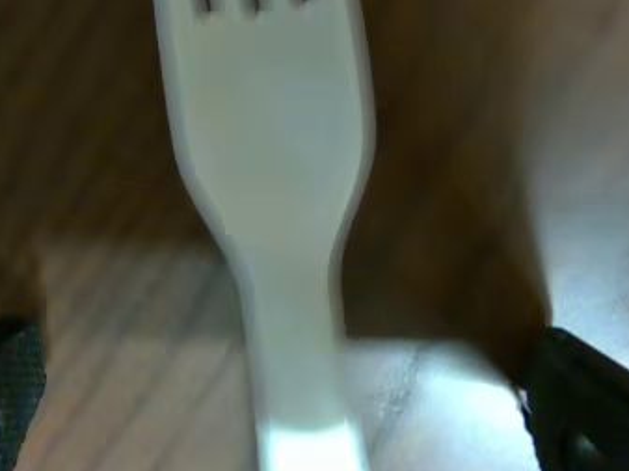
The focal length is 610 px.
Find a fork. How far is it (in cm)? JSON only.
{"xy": [261, 53], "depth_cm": 8.1}
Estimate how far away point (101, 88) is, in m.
0.085
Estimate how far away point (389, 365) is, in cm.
9.6
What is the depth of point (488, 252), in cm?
9.0
